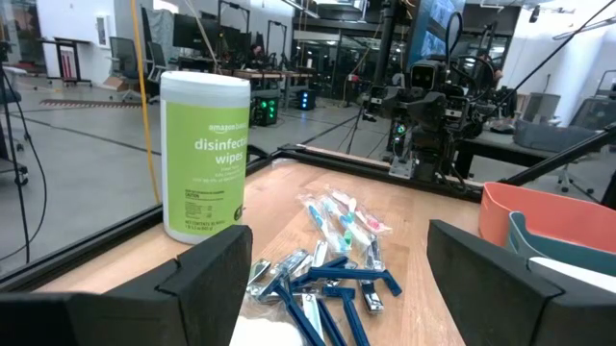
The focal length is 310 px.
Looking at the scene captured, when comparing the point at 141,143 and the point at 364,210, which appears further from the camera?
the point at 141,143

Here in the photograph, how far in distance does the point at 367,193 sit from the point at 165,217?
401 mm

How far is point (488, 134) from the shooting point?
4.095 feet

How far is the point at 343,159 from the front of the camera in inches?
32.60

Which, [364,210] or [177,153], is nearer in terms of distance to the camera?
[177,153]

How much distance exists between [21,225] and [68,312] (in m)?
2.441

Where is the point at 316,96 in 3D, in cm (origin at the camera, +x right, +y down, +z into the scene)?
(10.7, -151.7, 594.2)

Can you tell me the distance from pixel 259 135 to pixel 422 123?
3.791 meters

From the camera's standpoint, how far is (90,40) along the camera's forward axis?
5399mm

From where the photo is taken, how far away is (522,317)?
0.065 meters

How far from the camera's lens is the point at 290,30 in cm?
563.8

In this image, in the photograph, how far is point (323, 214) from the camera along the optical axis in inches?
21.24

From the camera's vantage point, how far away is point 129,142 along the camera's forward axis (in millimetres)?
3480

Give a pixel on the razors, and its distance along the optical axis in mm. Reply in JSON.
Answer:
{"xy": [331, 291], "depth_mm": 340}

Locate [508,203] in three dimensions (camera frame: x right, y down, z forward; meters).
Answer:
(0.372, 0.051, 0.581)

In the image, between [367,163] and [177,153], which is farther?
[367,163]

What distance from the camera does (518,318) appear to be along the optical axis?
0.066 m

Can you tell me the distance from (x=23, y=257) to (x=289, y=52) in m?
5.050
